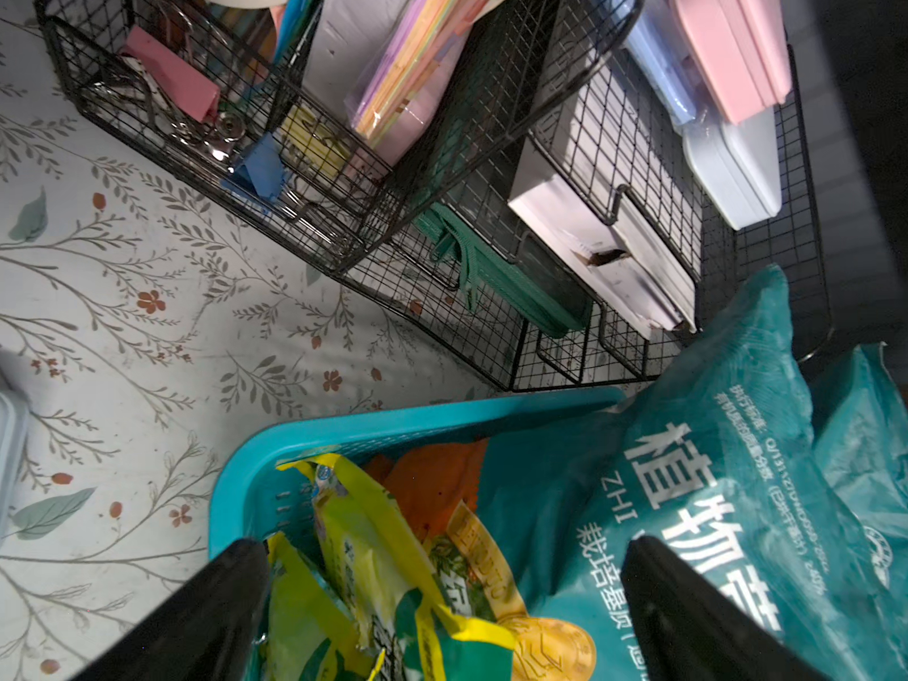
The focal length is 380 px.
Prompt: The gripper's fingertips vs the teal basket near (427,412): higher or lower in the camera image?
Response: In the camera image, the gripper's fingertips appear lower than the teal basket near (427,412).

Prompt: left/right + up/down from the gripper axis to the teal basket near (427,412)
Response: Move the gripper 0.7 centimeters left and 5.3 centimeters down.

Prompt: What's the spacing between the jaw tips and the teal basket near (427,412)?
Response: I estimate 13.7 centimeters.

